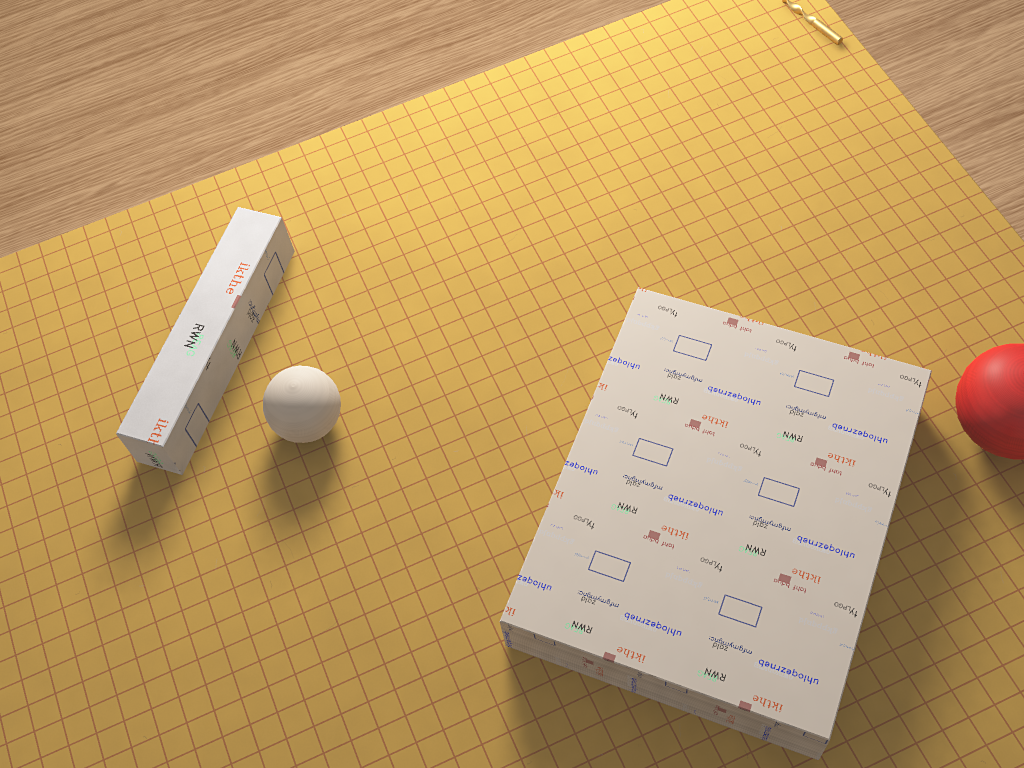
The direct distance between the box at 207,342 and the ball at 301,404 works out to nine centimetres.
The direct distance between the surface at 870,108 and the surface at 723,473 works out to thirty-eight centimetres.
The direct distance between the surface at 742,334 and the surface at 624,371 works out to nine centimetres.
